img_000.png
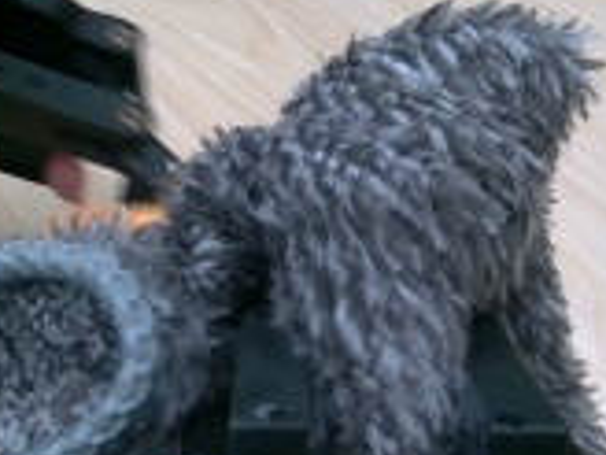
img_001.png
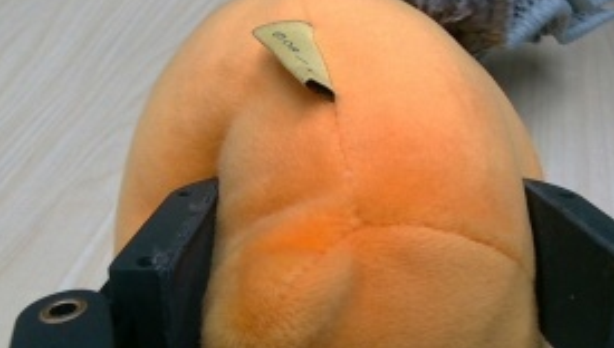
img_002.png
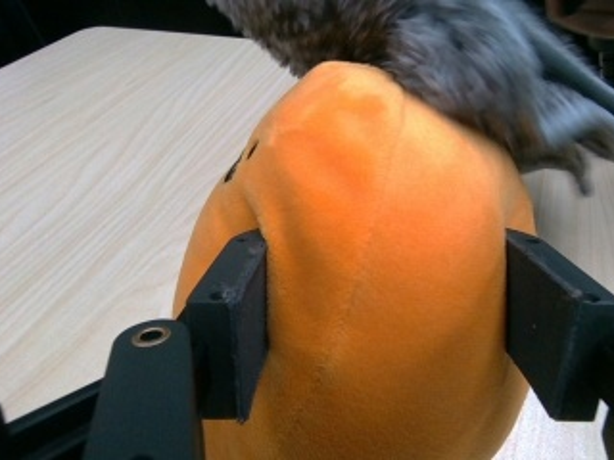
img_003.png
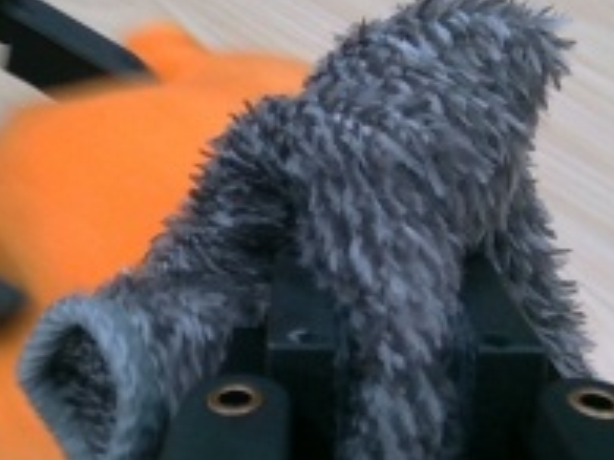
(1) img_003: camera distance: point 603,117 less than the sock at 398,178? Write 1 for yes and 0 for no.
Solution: 0
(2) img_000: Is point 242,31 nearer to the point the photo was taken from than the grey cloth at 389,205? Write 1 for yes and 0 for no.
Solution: 0
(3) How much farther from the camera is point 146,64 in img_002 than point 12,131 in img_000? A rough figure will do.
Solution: 26cm
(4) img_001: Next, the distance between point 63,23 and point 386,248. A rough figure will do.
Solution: 33cm
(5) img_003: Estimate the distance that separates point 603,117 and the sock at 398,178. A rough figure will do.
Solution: 23cm
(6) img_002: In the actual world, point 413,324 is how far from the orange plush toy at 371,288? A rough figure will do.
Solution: 1cm
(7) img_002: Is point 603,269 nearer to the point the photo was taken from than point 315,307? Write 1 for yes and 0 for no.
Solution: 0
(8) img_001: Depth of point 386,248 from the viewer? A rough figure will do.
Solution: 7cm
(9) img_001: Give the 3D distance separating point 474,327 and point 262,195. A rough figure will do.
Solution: 4cm
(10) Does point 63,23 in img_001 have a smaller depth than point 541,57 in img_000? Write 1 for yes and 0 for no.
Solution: 0
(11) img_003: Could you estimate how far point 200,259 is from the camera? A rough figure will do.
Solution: 9cm
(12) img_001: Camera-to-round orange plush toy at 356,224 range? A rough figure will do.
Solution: 7cm
